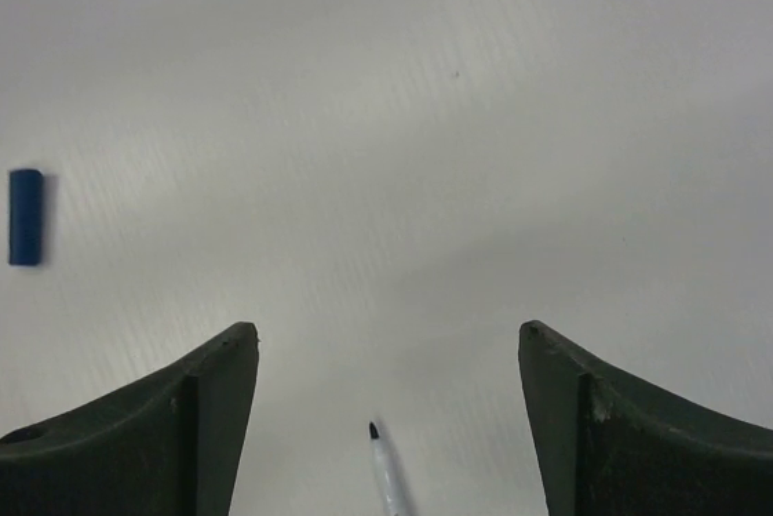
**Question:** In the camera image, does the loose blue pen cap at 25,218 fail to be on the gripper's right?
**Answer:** yes

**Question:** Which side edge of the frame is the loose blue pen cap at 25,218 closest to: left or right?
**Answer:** left

